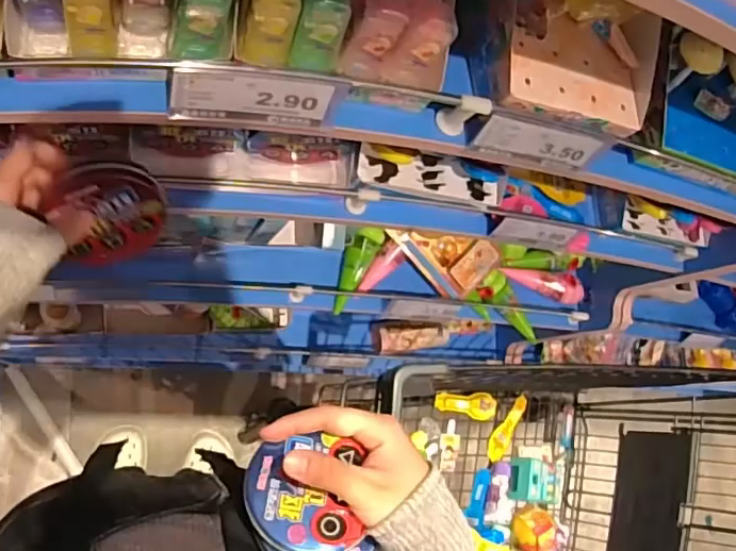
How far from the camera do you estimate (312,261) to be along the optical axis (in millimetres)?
816

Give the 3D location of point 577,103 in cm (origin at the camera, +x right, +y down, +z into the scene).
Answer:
(14.6, -11.8, 41.9)

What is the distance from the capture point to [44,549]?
35.8cm

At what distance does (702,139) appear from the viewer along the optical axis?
470mm

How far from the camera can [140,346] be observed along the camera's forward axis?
97.4cm

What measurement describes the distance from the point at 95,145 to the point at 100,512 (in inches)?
11.66

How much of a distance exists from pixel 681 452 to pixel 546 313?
14.47 inches

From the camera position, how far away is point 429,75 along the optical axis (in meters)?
0.390

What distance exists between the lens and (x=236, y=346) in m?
1.034

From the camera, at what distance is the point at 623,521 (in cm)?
104.6

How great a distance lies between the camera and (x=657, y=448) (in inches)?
40.83

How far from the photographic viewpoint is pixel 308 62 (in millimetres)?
375

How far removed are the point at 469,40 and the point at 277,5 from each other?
0.542 feet

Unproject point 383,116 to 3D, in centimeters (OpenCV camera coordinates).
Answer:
(1.4, -10.0, 40.9)

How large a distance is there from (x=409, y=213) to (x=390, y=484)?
30.4 centimetres

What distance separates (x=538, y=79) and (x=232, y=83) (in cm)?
19.6

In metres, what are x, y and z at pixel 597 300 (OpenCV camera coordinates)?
(0.347, 0.023, 0.942)
